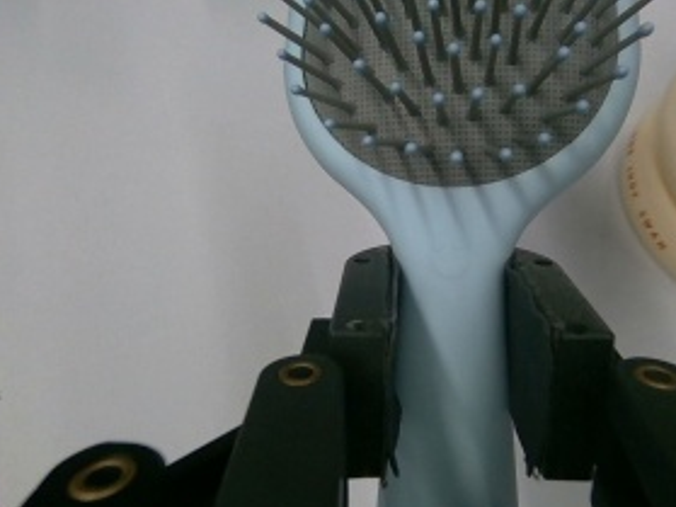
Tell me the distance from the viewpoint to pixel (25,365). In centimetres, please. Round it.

Roughly 22 centimetres

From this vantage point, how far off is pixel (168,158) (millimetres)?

Roughly 251 millimetres

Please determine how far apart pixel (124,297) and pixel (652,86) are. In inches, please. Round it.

Roughly 10 inches

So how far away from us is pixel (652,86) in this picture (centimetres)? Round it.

Roughly 24 centimetres

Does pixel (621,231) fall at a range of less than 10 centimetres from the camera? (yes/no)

No

